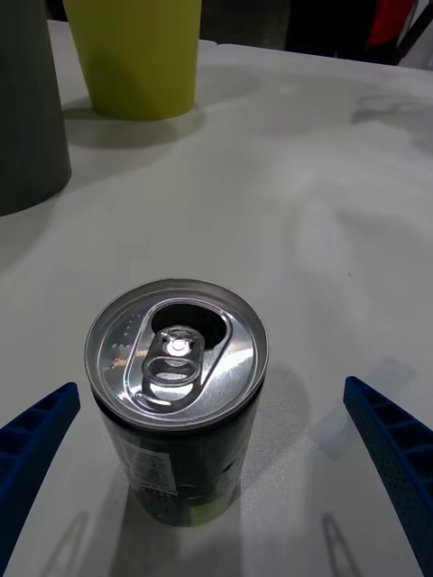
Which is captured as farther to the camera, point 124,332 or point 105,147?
point 105,147

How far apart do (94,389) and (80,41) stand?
516 mm

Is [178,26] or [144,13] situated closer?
[144,13]

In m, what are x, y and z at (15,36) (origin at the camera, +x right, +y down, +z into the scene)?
(-0.150, -0.191, 0.265)

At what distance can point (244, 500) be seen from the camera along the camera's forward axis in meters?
0.17

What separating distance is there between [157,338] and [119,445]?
0.112 ft

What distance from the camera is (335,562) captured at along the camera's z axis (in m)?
0.15

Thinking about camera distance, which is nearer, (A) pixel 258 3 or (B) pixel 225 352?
(B) pixel 225 352

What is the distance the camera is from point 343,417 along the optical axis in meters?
0.20

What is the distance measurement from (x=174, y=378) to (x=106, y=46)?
485 mm

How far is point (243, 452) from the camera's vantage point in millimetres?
131

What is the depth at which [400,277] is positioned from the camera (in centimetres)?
28.0

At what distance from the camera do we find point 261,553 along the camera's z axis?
0.495 feet

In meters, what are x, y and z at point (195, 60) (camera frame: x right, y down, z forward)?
(-0.028, -0.327, 0.500)

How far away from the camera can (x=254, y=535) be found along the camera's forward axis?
6.11 inches

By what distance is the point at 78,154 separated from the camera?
16.55 inches

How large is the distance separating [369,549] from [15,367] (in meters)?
0.21

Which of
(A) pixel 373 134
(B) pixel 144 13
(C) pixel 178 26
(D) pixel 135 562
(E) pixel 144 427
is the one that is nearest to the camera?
(E) pixel 144 427

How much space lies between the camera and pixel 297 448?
183 mm

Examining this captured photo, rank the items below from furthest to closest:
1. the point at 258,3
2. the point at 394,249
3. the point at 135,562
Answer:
the point at 258,3 > the point at 394,249 > the point at 135,562

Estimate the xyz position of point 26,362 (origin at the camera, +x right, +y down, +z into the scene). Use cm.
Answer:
(-11.5, 4.4, 21.5)

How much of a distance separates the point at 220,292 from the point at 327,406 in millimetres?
121

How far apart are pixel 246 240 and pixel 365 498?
206mm
